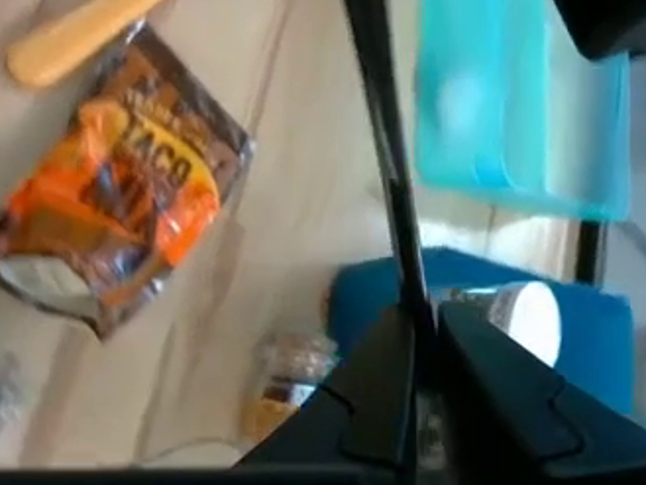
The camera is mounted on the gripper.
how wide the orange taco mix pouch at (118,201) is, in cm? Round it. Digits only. 6
